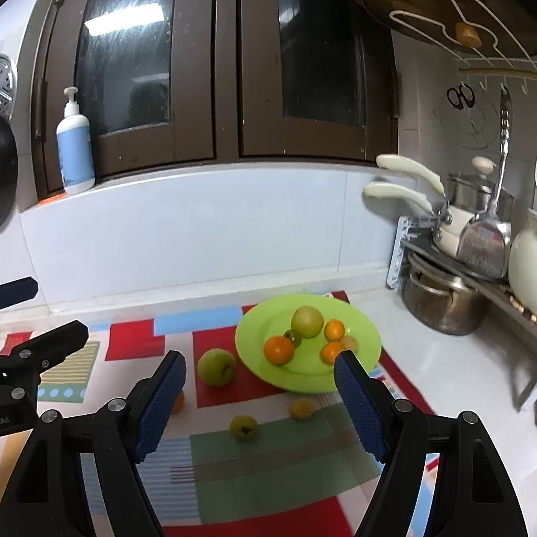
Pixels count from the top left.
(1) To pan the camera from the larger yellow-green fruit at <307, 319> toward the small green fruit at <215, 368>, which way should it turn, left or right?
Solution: left
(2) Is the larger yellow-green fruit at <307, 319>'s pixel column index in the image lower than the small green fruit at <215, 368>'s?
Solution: no
